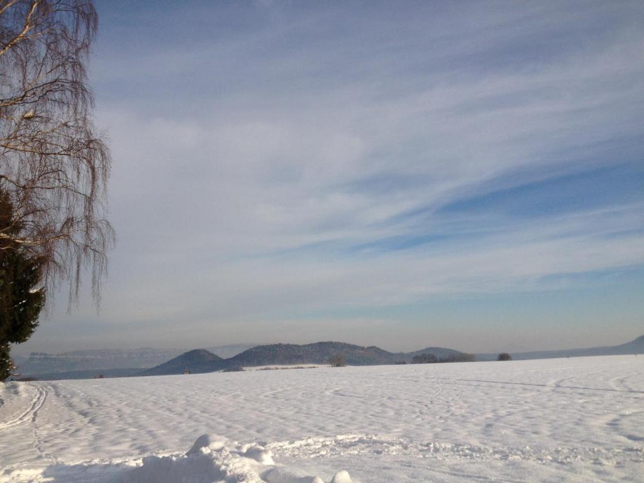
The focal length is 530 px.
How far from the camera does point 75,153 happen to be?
889 cm

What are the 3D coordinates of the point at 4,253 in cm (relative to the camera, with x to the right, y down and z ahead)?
(-632, 23, 1057)

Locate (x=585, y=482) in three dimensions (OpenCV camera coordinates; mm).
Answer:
(2542, 2317, 5125)

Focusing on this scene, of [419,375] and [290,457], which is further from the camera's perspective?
[419,375]

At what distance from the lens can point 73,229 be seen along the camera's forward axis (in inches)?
365

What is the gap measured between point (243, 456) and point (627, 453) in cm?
442

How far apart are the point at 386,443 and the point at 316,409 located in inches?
153

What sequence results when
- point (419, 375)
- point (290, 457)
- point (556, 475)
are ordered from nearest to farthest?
point (556, 475) → point (290, 457) → point (419, 375)

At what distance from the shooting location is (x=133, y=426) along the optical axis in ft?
31.6

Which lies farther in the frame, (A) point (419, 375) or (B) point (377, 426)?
(A) point (419, 375)

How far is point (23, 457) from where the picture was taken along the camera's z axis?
708 cm

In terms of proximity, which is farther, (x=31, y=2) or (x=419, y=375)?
(x=419, y=375)

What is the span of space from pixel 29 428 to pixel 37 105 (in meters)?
5.89

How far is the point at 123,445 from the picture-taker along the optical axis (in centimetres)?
778

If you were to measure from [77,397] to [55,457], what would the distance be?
8.95m

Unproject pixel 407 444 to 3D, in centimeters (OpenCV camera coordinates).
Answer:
(115, 272, 712)

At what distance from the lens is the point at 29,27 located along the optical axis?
8492 millimetres

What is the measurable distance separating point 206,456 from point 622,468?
4269mm

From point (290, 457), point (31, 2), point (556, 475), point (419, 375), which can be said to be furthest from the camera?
point (419, 375)

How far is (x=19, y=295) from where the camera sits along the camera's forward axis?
13.0 m

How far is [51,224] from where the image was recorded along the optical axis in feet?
29.6

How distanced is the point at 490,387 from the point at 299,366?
17726mm

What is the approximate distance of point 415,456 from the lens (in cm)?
647
